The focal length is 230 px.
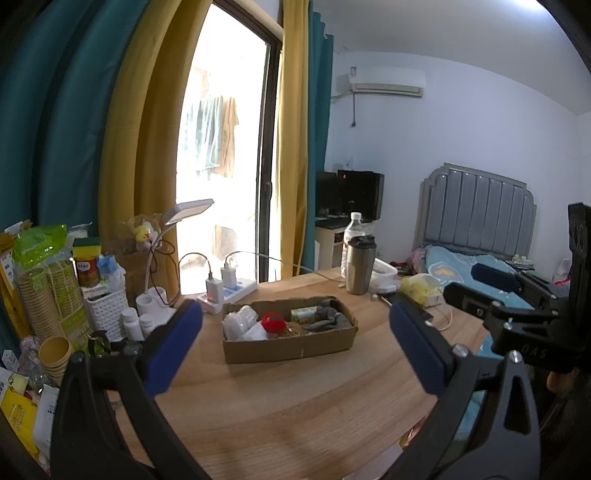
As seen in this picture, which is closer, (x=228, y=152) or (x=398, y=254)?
(x=228, y=152)

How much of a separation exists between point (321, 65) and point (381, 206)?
1.472 meters

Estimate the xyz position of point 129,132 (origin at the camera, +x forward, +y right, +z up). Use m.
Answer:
(0.438, -0.442, 0.287)

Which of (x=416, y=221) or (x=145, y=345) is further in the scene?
(x=416, y=221)

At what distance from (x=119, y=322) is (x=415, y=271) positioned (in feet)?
6.763

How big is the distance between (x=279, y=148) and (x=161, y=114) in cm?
74.9

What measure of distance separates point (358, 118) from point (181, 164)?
1.855 meters

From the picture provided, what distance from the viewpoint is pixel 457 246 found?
76.14 inches

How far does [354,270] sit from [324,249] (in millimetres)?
956

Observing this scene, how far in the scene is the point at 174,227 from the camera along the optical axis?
63.0 cm

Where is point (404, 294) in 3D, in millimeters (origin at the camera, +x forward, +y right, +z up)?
(631, 346, -174)

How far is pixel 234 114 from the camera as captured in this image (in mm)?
1643

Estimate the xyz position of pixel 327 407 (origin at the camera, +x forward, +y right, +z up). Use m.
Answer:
(0.285, 0.054, -0.270)

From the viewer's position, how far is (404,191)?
2.126m

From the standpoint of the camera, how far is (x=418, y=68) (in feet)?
5.456

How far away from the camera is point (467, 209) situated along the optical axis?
1.822 metres

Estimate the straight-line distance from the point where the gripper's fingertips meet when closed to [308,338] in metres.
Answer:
0.287

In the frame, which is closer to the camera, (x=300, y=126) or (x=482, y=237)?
(x=300, y=126)

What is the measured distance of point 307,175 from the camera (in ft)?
4.372

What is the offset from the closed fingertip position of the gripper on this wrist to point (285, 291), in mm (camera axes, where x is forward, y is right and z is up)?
(548, -24, -126)

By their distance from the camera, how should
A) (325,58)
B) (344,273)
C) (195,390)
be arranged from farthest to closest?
1. (325,58)
2. (344,273)
3. (195,390)

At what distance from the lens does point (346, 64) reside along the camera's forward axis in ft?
6.480

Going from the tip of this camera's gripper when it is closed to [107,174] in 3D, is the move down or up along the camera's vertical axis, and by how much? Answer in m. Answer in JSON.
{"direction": "up", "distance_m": 0.210}

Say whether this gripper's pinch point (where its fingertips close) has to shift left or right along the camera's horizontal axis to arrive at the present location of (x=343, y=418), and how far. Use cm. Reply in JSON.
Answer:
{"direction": "right", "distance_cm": 7.7}

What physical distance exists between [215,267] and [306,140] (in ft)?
4.955

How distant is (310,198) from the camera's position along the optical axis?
138.8 cm

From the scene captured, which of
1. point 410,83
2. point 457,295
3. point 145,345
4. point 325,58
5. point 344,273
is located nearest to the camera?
point 145,345
